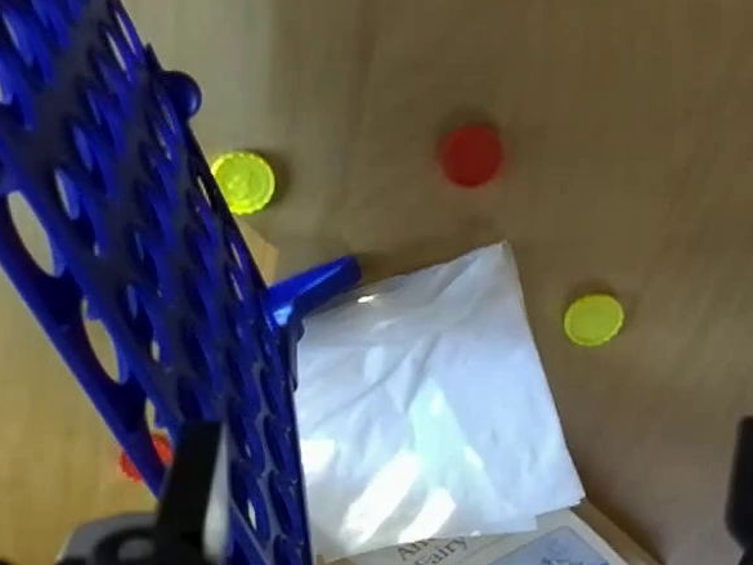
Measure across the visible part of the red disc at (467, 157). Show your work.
Physical span ≈ 3.1 cm
Edge pixels: (442, 166), (503, 145)
Apparent span = √((503 - 442)² + (166 - 145)²) = 65 px
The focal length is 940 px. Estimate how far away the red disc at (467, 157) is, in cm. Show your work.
Distance from the camera = focal length × physical span / apparent span = 940 × 3.1 / 65 = 44.8 cm
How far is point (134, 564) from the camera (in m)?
0.111
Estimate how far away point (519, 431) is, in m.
0.516
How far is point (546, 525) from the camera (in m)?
0.564
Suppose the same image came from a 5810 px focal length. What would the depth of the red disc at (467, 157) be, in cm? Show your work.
Distance from the camera = focal length × physical span / apparent span = 5810 × 3.1 / 65 = 277.1 cm
